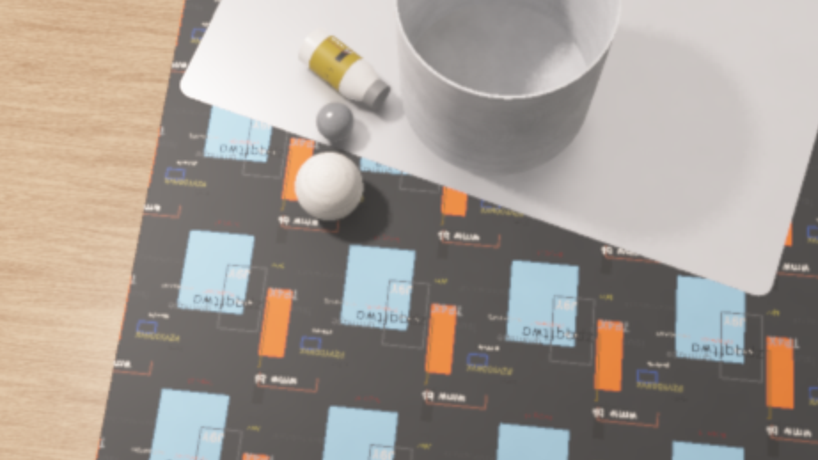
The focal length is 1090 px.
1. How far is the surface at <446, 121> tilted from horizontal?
89°
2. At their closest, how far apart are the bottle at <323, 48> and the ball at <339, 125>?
1.0 centimetres
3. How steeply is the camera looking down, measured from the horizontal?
71°
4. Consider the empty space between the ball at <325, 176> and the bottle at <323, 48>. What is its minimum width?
6.6 centimetres
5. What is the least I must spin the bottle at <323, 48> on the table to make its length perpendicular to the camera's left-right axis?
47°
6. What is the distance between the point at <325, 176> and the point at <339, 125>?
7.6 centimetres
